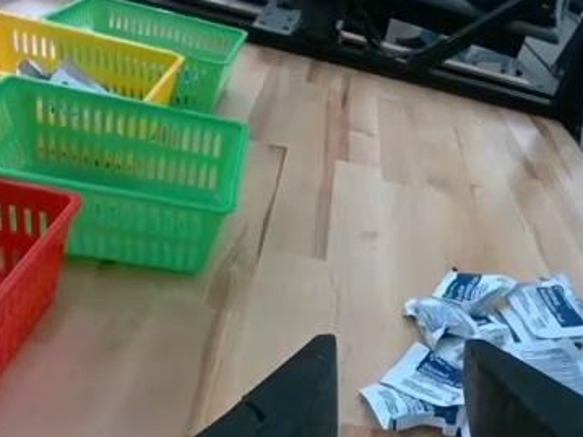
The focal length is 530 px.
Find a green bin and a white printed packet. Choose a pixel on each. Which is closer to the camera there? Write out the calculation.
Green bin: pixel (150, 158), depth ≈ 37.2 cm
White printed packet: pixel (403, 411), depth ≈ 27.1 cm
Comparison: 27.1 < 37.2
Closer to the camera: white printed packet
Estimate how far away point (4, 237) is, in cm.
26.9
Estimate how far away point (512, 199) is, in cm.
52.3
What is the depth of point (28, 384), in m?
0.242
